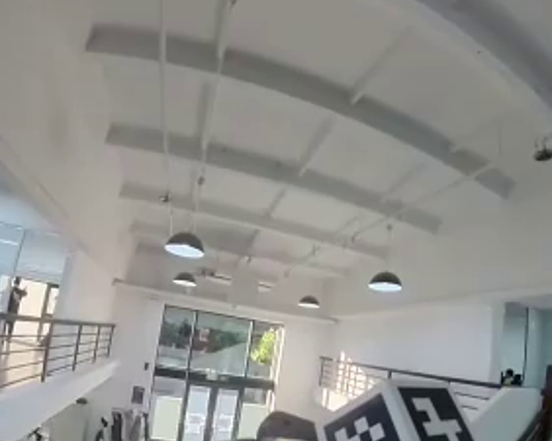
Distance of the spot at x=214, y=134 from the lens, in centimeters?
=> 381.2cm.
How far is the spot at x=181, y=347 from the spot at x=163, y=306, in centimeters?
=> 101.7cm.
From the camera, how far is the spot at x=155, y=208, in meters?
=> 5.537m.
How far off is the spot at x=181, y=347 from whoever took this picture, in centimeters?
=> 589.8cm.
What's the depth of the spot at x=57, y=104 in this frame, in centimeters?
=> 242.9cm.
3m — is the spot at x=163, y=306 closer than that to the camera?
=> No.
